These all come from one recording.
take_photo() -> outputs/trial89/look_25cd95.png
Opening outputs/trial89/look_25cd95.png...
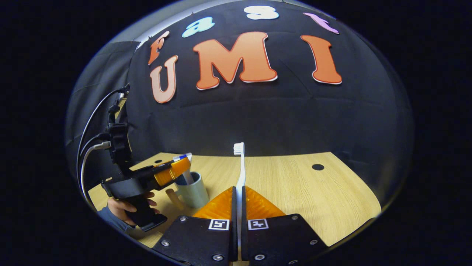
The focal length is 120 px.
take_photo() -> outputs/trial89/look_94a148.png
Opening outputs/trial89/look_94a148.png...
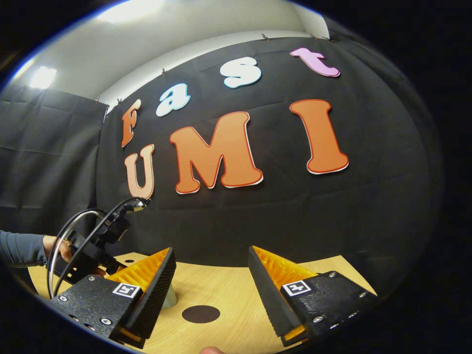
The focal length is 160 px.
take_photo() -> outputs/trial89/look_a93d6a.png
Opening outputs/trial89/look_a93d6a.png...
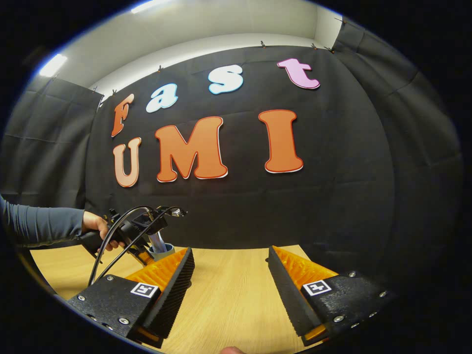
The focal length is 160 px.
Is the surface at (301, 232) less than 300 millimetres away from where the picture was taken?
No.

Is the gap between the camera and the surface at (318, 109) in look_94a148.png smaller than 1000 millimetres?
Yes.

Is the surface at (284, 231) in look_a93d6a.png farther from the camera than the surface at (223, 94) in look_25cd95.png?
Yes.

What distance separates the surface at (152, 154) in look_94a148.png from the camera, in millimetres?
About 700 millimetres.

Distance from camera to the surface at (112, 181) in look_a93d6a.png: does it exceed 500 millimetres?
Yes.

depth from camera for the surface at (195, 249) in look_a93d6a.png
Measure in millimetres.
About 668 millimetres.

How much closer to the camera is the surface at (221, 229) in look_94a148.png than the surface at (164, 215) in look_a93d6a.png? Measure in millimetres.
146 millimetres.

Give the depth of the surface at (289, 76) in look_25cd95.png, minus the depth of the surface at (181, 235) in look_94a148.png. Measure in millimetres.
-243 millimetres.

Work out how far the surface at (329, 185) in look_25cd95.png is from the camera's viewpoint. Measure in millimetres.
About 259 millimetres.

